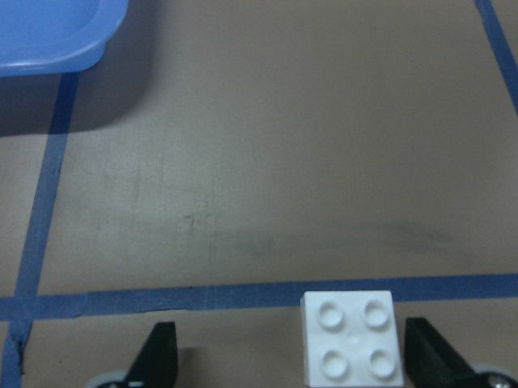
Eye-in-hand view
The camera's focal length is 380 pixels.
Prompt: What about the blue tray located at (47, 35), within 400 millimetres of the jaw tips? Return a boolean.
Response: true

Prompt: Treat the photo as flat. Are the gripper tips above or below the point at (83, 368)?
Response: above

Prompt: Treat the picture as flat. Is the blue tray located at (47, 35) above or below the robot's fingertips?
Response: above

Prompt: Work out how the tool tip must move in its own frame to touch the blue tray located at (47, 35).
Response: 136 millimetres to the left, 142 millimetres up, 72 millimetres forward

